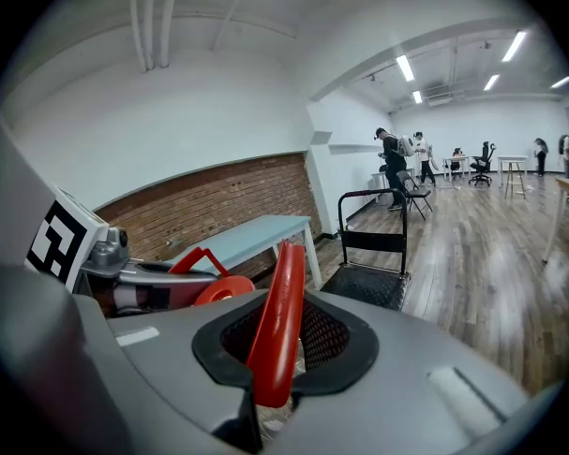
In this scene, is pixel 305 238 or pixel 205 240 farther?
pixel 205 240

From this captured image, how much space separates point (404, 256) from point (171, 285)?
1.14 metres

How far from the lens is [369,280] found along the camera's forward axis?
0.95 m

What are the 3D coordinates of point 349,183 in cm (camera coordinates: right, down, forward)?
(129.8, -88.8, 259.2)

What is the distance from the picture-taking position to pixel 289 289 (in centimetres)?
8.0

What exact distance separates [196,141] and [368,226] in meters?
2.61

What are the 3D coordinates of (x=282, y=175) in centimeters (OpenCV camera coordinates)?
(-2.6, -67.5, 175.6)

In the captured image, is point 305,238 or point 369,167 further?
point 369,167

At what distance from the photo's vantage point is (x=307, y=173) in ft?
6.52

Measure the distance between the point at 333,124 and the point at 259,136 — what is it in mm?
1585

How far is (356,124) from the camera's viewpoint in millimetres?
2561

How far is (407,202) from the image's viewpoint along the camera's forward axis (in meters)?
2.38

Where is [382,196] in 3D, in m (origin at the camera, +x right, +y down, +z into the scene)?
(2.743, -0.857, 3.389)

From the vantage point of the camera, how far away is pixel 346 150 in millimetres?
2514

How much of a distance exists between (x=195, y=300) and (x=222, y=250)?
2.654 feet

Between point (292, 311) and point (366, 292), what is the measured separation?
3.492ft

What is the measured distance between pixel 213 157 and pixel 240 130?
0.43 meters

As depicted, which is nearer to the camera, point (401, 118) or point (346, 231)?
point (346, 231)

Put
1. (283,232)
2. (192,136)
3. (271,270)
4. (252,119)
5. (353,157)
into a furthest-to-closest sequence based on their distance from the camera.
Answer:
(353,157) > (271,270) > (252,119) > (192,136) > (283,232)

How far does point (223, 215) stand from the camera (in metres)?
1.40

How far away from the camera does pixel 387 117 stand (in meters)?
3.95

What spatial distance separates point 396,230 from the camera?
5.616ft

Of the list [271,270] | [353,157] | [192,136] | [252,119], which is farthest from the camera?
[353,157]
